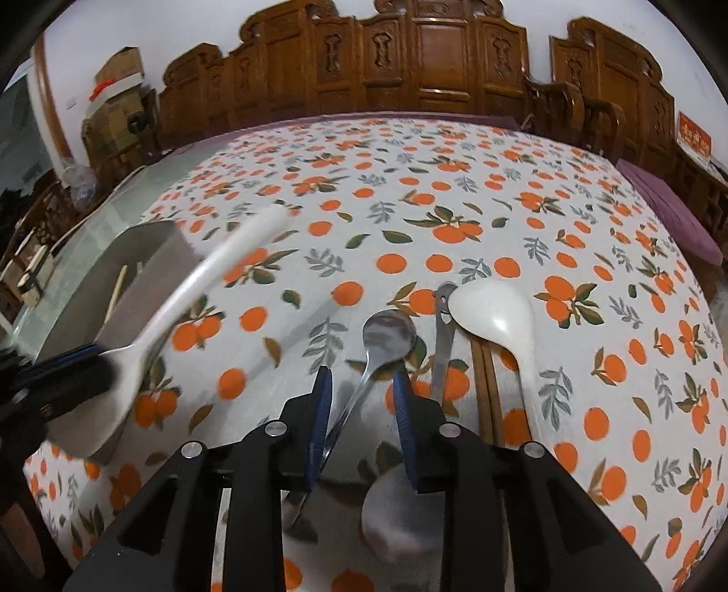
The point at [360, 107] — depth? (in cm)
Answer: Estimated at 96.4 cm.
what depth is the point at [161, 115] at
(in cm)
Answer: I'd estimate 117.2 cm.
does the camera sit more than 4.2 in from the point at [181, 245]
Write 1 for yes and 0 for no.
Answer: 1
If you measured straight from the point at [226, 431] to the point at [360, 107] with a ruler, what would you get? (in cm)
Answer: Somewhere around 123.3 cm.
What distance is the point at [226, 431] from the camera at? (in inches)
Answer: Estimated at 5.3 in.
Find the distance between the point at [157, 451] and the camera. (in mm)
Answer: Roughly 125 mm from the viewpoint.
